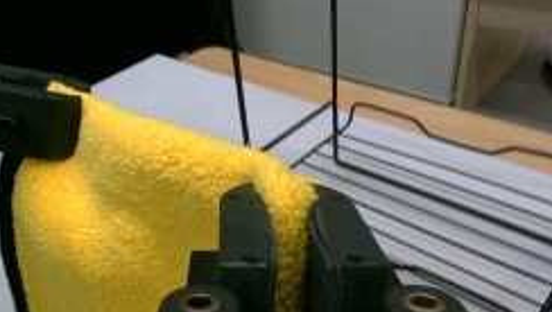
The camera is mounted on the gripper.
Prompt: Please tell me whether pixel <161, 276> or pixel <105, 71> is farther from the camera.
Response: pixel <105, 71>

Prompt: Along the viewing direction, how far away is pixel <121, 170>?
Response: 5.8 inches

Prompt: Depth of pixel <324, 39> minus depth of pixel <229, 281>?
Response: 67.6 inches

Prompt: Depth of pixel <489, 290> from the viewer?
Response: 12.6 inches

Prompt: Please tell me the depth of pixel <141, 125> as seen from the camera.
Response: 6.1 inches

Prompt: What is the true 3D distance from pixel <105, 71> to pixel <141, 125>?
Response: 63.7 inches

